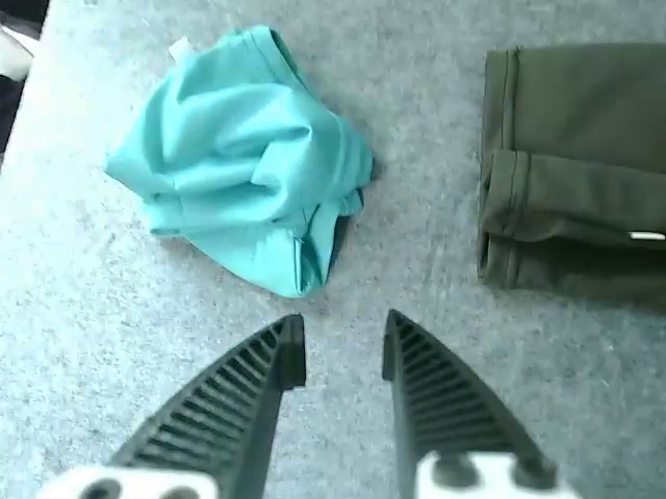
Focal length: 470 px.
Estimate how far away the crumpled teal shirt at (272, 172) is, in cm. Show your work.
Physical span ≈ 13.4 cm
Edges: (154, 92), (339, 218)
Span in pixels = √((339 − 154)² + (218 − 92)²) = 224 px
Depth = focal length × physical span ÷ span in pixels = 470 × 13.4 ÷ 224 = 28.1 cm
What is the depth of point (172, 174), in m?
0.289
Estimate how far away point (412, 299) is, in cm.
29.8
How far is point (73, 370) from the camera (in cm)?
35.5
